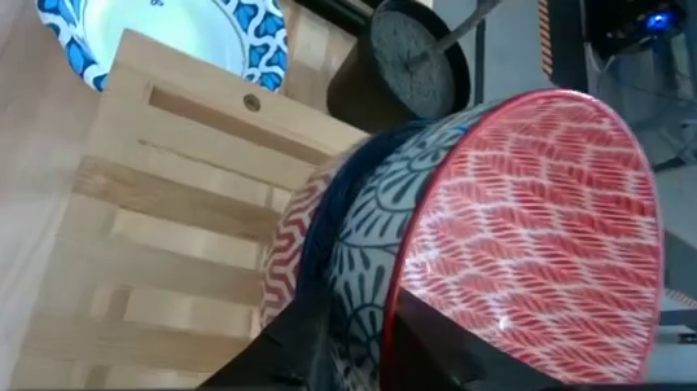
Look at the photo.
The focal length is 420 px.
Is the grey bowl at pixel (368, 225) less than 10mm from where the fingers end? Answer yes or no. No
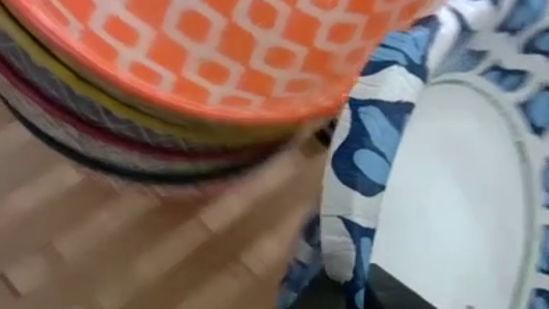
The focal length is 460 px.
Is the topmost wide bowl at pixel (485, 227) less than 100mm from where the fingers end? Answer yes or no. Yes
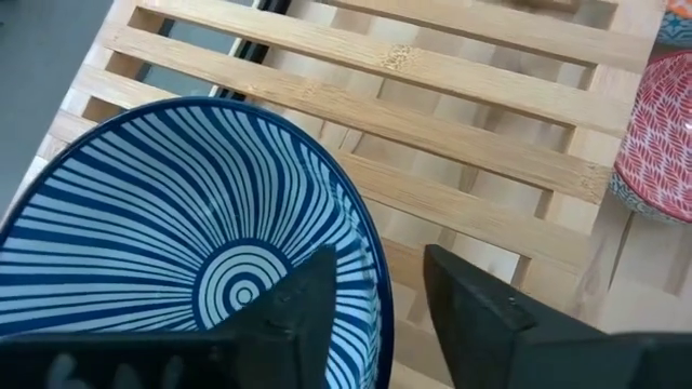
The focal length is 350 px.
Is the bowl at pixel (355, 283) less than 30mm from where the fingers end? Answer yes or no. Yes
